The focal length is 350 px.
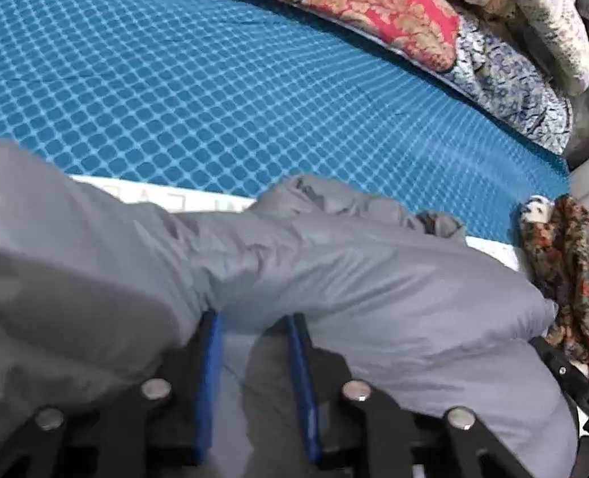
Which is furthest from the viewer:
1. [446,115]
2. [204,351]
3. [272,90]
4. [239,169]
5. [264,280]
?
[446,115]

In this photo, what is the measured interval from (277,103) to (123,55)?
12.3 cm

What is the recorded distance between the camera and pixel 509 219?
0.372 meters

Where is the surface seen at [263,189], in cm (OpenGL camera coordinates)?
(-1.9, 3.1, -21.4)

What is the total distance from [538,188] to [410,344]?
541 millimetres

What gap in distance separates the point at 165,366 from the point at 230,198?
13.0cm

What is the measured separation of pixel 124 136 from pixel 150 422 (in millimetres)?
169

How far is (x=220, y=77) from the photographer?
0.239m

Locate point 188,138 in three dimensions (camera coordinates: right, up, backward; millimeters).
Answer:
(-64, 63, -203)

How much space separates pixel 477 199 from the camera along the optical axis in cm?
34.7

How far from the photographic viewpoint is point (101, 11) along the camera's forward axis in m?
0.211

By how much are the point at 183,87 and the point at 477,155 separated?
0.362 metres

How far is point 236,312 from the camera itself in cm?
11.1

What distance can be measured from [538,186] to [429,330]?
54.3cm

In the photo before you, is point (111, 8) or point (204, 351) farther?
point (111, 8)

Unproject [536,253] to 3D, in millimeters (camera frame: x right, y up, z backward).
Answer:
(271, -14, -322)

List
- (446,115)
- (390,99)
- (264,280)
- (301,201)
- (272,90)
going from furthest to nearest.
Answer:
1. (446,115)
2. (390,99)
3. (272,90)
4. (301,201)
5. (264,280)

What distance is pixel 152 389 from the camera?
7.1cm

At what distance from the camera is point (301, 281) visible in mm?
116

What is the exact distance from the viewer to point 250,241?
0.119m

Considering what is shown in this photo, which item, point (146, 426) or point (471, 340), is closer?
point (146, 426)

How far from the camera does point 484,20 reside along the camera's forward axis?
0.467m

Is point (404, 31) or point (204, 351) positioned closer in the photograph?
point (204, 351)
